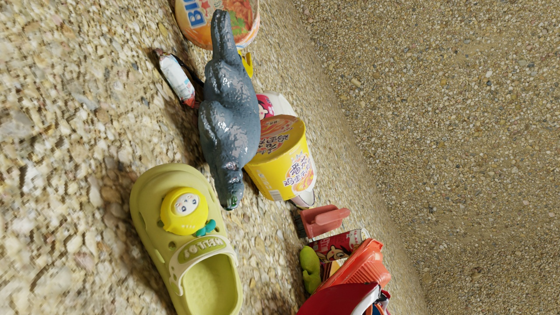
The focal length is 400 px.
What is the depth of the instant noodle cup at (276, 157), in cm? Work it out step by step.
Edges: (279, 114), (279, 201)
Real span ≈ 15.8 cm
Apparent span = 201 - 114 = 87 px
Distance = focal length * real span / apparent span = 400 * 15.8 / 87 = 72.6 cm
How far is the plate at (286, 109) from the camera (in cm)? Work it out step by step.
Edges: (257, 93), (310, 191)
Real span ≈ 25.5 cm
Apparent span = sqrt((310 - 257)^2 + (191 - 93)^2) = 111 px
Distance = focal length * real span / apparent span = 400 * 25.5 / 111 = 91.9 cm
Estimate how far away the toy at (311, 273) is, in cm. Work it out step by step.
Edges: (304, 246), (312, 293)
Real span ≈ 10.0 cm
Apparent span = sqrt((312 - 304)^2 + (293 - 246)^2) = 48 px
Distance = focal length * real span / apparent span = 400 * 10.0 / 48 = 83.3 cm
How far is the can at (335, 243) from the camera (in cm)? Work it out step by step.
Edges: (315, 252), (370, 236)
Real span ≈ 12.4 cm
Apparent span = sqrt((370 - 315)^2 + (252 - 236)^2) = 57 px
Distance = focal length * real span / apparent span = 400 * 12.4 / 57 = 87.0 cm
